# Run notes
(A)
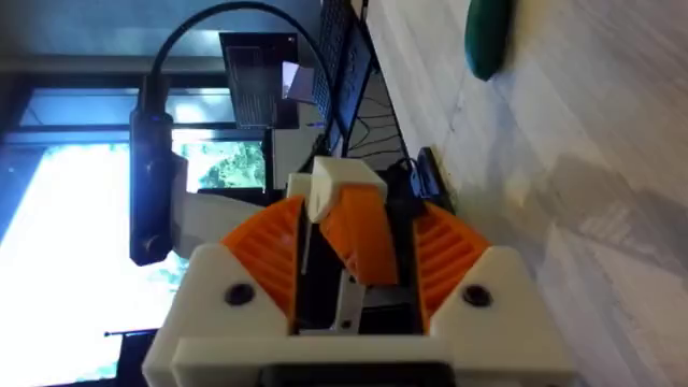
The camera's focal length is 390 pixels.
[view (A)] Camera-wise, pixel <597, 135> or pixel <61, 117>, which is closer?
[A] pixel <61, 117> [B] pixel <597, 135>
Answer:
[B] pixel <597, 135>
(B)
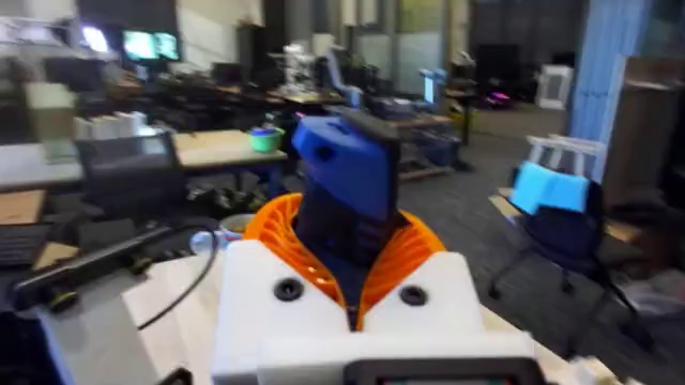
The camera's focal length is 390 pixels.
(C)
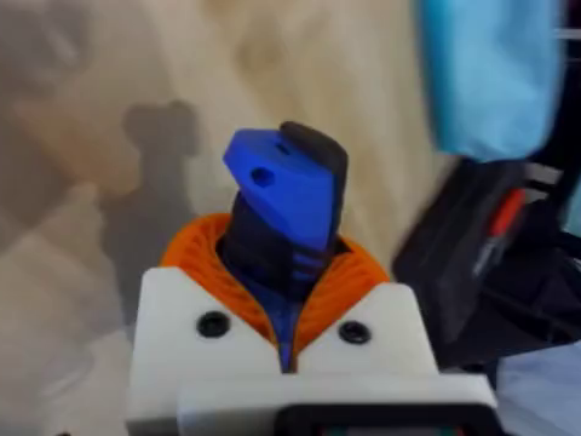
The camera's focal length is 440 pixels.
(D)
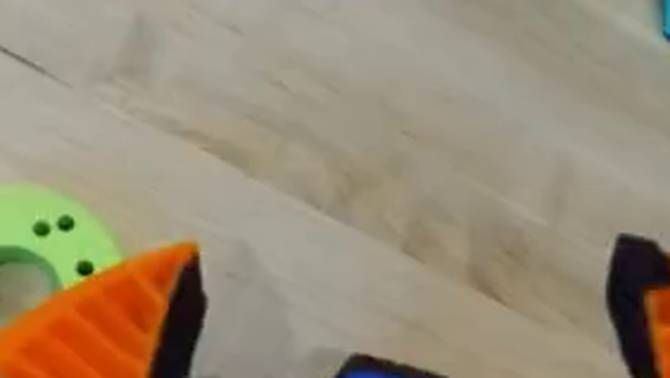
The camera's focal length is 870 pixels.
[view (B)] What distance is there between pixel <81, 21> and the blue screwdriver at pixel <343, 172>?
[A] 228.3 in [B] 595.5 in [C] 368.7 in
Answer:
[A] 228.3 in
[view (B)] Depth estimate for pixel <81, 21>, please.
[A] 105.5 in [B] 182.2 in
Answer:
[B] 182.2 in
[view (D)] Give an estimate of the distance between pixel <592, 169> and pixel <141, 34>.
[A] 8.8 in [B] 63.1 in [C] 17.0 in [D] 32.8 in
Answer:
[A] 8.8 in
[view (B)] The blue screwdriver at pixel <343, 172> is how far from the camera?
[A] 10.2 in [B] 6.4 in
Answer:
[B] 6.4 in
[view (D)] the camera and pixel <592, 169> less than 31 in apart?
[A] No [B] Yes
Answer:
[B] Yes
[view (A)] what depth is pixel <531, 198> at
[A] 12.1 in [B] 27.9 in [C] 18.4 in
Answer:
[A] 12.1 in
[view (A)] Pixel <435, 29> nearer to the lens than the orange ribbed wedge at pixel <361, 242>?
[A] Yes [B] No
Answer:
[B] No
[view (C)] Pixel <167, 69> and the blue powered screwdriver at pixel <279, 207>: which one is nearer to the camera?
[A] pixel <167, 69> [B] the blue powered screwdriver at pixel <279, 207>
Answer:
[B] the blue powered screwdriver at pixel <279, 207>
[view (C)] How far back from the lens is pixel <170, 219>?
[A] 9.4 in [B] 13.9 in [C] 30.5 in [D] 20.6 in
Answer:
[A] 9.4 in
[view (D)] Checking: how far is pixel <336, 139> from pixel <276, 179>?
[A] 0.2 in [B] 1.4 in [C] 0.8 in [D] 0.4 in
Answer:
[B] 1.4 in
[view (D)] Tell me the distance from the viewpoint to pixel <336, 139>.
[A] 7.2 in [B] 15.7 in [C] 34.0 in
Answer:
[B] 15.7 in
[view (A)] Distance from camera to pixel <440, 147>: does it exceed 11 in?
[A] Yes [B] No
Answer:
[A] Yes
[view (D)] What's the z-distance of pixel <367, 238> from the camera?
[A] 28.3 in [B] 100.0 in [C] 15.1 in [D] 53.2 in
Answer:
[C] 15.1 in
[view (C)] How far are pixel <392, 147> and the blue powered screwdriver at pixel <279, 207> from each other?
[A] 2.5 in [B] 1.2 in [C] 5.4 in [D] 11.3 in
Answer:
[D] 11.3 in
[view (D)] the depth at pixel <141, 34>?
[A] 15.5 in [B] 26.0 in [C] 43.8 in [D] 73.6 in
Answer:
[A] 15.5 in
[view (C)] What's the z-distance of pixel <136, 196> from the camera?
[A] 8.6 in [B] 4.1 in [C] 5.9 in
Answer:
[A] 8.6 in
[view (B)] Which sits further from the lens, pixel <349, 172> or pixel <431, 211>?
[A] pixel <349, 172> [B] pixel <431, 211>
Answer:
[B] pixel <431, 211>
